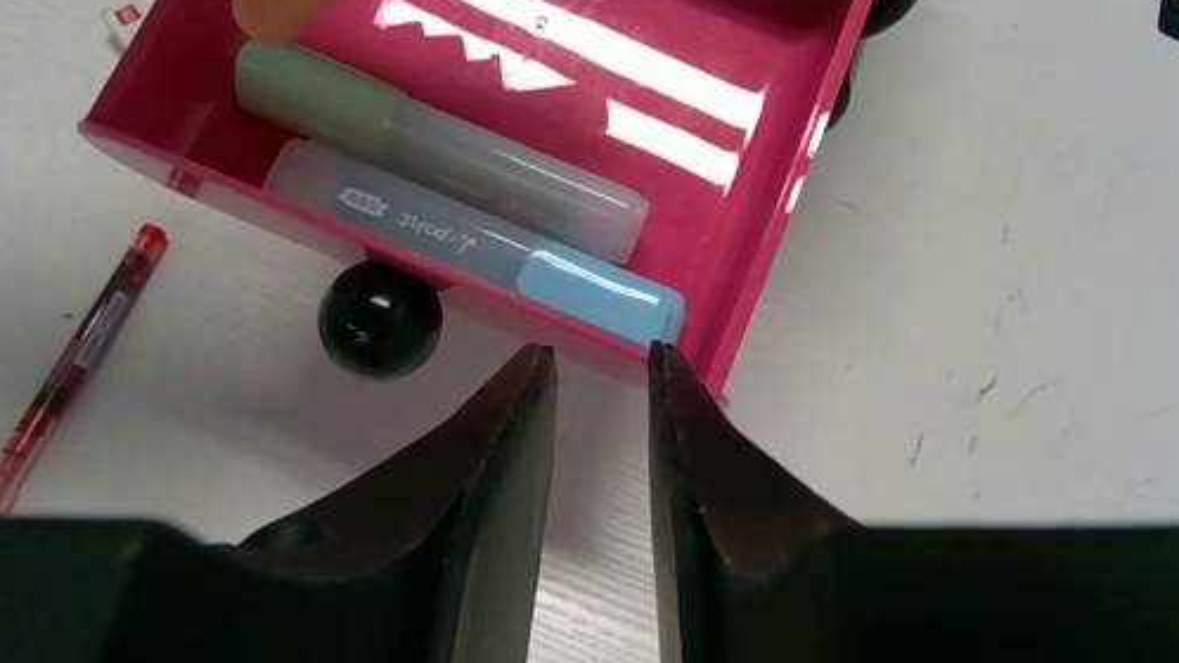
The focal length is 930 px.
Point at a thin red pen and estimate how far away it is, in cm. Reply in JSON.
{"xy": [100, 327], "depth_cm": 32.9}
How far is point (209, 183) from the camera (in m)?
0.227
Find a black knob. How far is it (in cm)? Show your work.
Location: (379, 311)
Opposite edges: (326, 298), (433, 347)
Apparent span = √((433 − 326)² + (347 − 298)²) = 118 px
Physical span ≈ 2.9 cm
Distance = focal length × physical span / apparent span = 930 × 2.9 / 118 = 22.9 cm
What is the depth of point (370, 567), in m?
0.063
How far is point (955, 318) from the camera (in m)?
0.402
